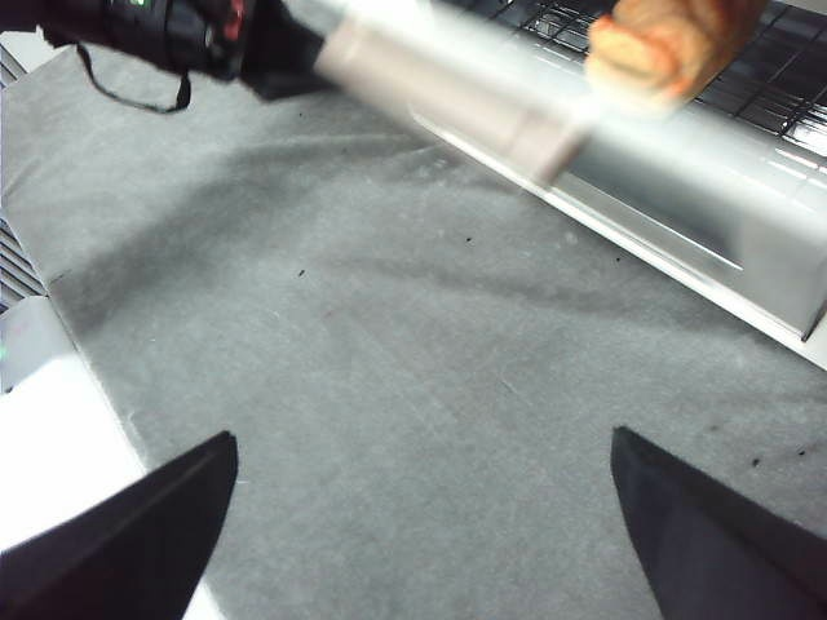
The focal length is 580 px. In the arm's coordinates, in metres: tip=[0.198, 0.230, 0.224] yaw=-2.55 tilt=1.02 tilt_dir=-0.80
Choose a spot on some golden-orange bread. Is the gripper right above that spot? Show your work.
Golden-orange bread: at (659, 48)
Going straight down, the gripper lands at: (531, 607)
Gap right in the picture ~ 0.093 m
Gap up in the picture ~ 0.205 m
Picture right, in the arm's axes = (cos(yaw), sin(yaw)) = (cos(-2.55), sin(-2.55)) = (-0.830, -0.558)
Picture up, in the arm's axes = (-sin(yaw), cos(yaw)) = (0.558, -0.830)
Move = gap right * picture right + gap up * picture up = 0.093 * (-0.830, -0.558) + 0.205 * (0.558, -0.830) = (0.037, -0.222) m
Goal = tip + move = (0.198, 0.230) + (0.037, -0.222) = (0.235, 0.008) m
Distance to move = sqrt(0.037**2 + (-0.222)**2) = 0.225 m
Lined up (within 0.02 m)? 0.225 >= 0.02, so no
